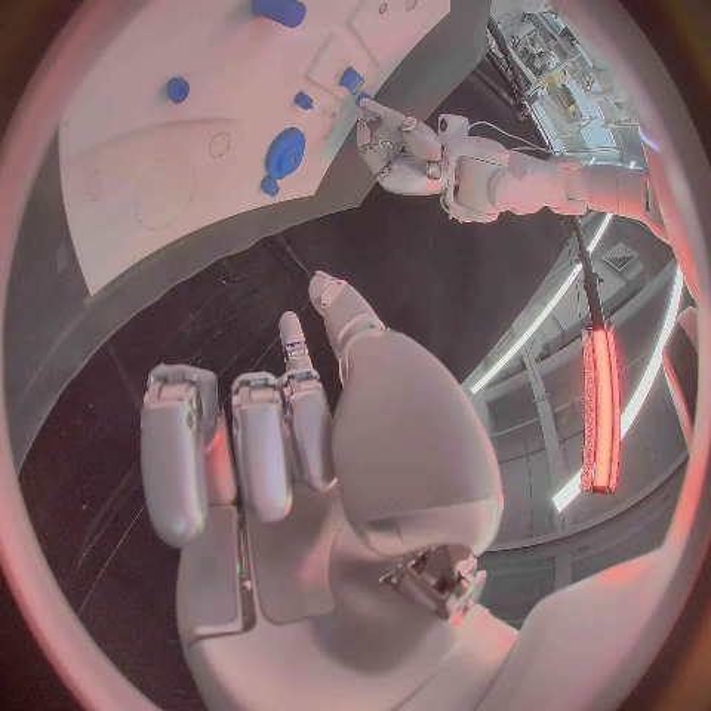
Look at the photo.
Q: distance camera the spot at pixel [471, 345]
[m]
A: 1.166
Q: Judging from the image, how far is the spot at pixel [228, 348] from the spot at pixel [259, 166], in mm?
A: 624
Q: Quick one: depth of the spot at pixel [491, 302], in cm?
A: 103.5
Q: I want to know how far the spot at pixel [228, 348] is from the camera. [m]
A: 0.689
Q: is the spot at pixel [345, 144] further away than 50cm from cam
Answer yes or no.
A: no
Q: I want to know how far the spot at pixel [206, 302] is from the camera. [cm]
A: 64.0
